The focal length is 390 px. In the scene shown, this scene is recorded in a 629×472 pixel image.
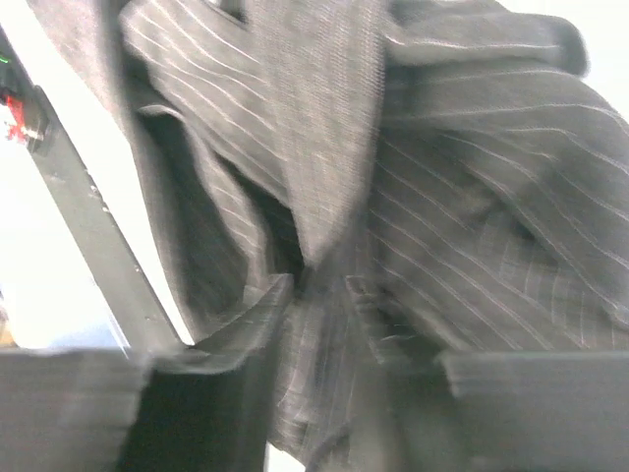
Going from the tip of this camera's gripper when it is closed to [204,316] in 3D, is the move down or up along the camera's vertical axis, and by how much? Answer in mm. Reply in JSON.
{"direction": "down", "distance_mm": 45}

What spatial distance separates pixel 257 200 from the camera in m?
0.26

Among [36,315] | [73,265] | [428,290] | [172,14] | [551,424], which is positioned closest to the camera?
[551,424]

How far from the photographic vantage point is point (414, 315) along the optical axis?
8.70 inches

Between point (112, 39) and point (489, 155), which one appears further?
point (112, 39)

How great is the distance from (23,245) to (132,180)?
14.31 inches

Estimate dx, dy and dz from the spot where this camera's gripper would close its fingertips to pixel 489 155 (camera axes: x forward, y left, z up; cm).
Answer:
(1.5, -7.4, 5.0)

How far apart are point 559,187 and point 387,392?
0.14 metres

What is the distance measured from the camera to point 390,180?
20.9 centimetres

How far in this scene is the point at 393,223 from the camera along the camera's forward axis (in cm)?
21.8

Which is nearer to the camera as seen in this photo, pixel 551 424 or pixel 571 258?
pixel 551 424

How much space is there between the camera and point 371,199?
0.22 meters

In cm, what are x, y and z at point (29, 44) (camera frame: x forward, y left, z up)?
(43.7, 33.0, 21.5)

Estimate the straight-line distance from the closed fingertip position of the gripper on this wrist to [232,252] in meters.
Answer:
0.18

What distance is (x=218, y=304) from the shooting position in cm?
29.7

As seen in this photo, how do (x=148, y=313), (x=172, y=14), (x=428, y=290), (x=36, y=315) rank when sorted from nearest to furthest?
(x=428, y=290), (x=172, y=14), (x=148, y=313), (x=36, y=315)

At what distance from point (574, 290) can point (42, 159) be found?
0.58 m

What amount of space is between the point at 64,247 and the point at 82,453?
58.7 centimetres

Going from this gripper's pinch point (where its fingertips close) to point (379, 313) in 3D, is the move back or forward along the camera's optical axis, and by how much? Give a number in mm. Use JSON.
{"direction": "back", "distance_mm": 46}

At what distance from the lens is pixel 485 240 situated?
0.19 metres

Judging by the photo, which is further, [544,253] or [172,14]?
[172,14]

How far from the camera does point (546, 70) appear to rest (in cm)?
13.3

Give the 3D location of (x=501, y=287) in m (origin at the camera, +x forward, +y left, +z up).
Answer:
(0.190, -0.091, -0.027)

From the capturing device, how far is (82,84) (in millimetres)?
395

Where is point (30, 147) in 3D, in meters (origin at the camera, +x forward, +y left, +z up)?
(0.501, 0.378, 0.112)

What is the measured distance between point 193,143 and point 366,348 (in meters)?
0.24

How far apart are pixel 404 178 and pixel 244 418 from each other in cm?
16.6
